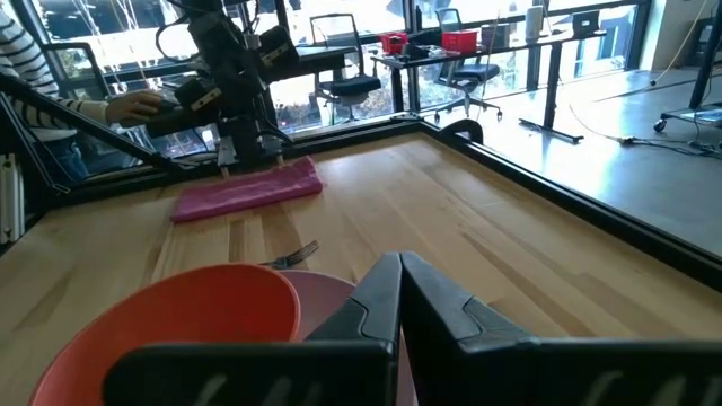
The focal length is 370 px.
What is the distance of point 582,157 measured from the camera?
282.5 centimetres

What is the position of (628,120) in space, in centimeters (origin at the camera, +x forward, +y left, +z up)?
(339.0, -244.4, 79.3)

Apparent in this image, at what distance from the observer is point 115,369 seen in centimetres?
3.6

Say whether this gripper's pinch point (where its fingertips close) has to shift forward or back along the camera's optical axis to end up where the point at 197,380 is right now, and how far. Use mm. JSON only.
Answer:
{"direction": "back", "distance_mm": 73}

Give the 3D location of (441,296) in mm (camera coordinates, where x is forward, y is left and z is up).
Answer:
(76, -16, -19)

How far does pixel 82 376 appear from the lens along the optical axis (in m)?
0.223

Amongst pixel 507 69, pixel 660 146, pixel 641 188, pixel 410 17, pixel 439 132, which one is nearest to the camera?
pixel 439 132

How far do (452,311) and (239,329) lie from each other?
10.31 inches

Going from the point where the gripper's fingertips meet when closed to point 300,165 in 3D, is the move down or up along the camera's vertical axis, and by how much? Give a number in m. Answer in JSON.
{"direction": "up", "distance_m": 0.092}

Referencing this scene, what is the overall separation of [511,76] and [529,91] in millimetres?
332

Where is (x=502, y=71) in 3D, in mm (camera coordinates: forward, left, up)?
(4300, -1597, 1570)

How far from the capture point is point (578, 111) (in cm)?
382.4

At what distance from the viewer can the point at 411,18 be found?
360.3 centimetres

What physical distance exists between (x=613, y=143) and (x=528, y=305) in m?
3.315

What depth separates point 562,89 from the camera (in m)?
4.608

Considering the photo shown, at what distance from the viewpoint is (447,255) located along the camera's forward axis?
40.8cm

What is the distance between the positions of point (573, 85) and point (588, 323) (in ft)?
17.764

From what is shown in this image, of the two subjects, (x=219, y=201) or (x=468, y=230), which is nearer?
(x=468, y=230)

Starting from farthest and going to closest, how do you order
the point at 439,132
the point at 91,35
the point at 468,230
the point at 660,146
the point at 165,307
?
the point at 91,35 → the point at 660,146 → the point at 439,132 → the point at 468,230 → the point at 165,307

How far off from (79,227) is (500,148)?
315.1cm

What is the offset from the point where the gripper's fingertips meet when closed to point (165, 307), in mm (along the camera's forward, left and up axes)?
(163, 161, -58)

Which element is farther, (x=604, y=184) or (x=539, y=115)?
(x=539, y=115)

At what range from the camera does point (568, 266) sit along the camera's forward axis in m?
0.367

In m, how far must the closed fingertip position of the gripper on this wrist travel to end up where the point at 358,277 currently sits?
0.288

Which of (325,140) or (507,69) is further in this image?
(507,69)

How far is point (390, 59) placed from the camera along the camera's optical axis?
112.16 inches

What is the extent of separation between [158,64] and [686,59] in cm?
607.9
